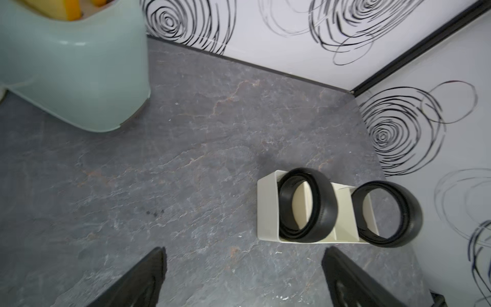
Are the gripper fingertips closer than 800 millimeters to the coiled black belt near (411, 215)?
yes

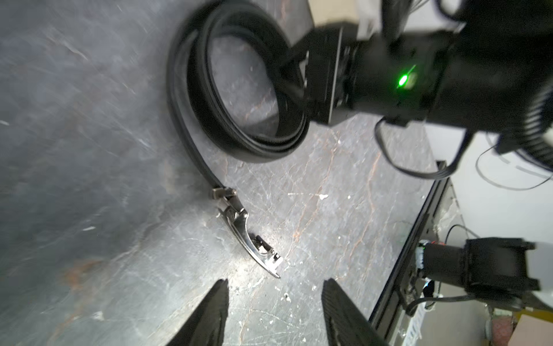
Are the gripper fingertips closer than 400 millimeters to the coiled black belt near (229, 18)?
yes

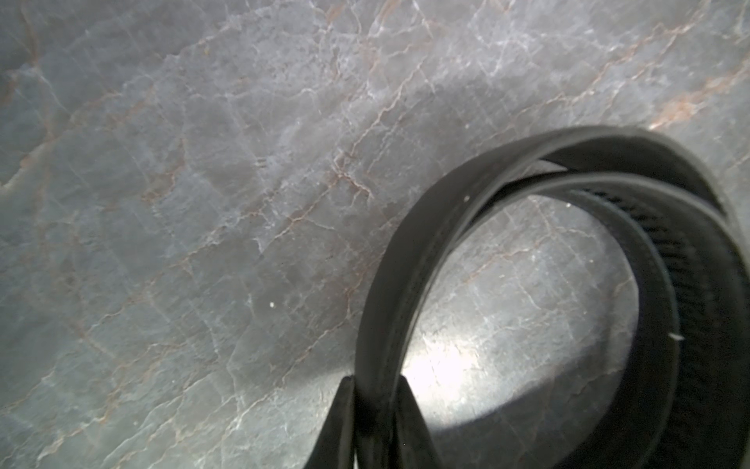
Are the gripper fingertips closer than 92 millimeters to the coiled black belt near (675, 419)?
no

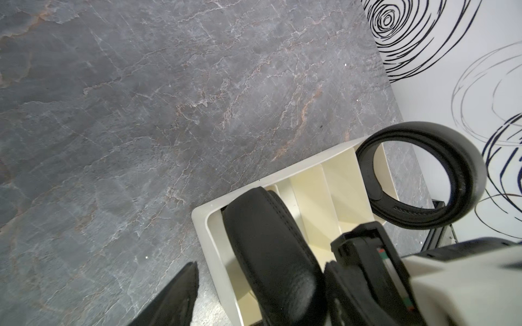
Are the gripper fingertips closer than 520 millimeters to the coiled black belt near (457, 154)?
yes

